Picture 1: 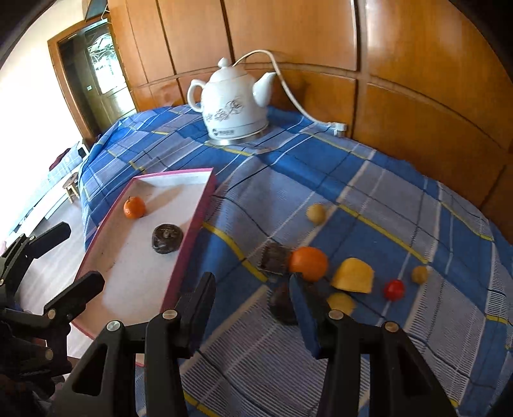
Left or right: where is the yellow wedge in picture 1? right
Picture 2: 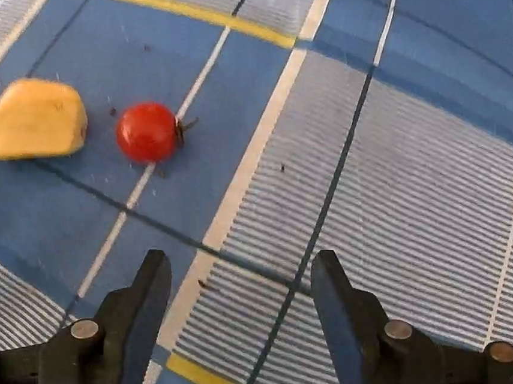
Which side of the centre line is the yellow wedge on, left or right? left
